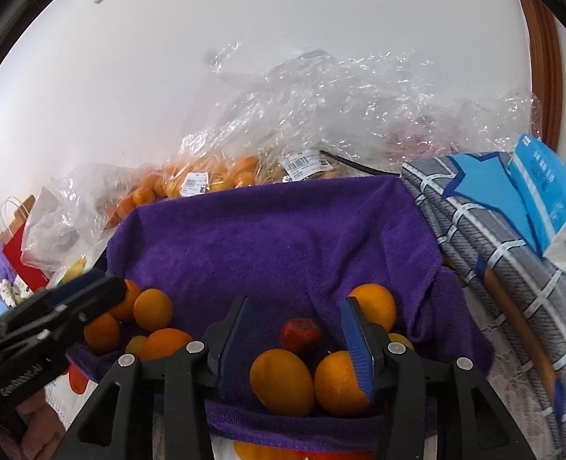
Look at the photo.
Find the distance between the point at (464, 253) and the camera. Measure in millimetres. 137
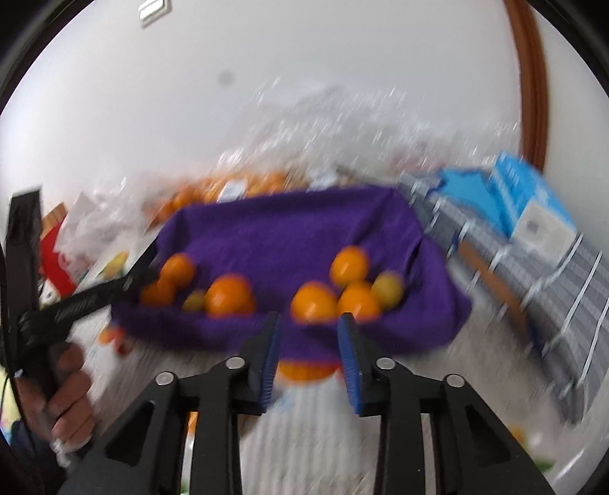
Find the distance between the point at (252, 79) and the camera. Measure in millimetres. 343
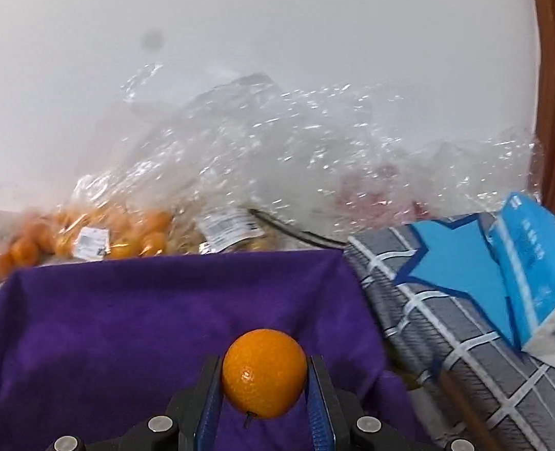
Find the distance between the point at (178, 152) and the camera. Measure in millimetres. 354
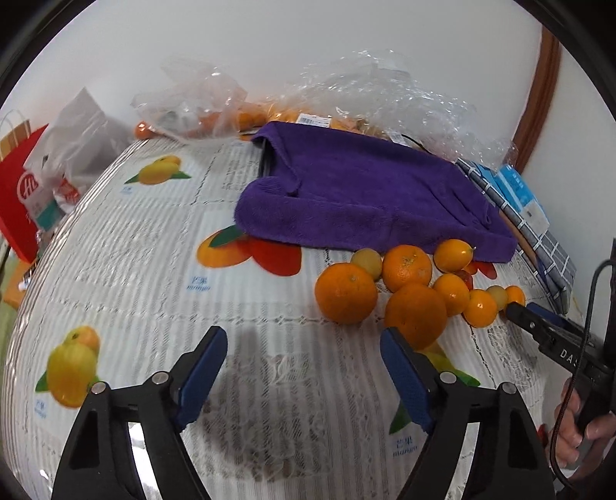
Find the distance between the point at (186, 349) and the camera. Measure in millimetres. 125
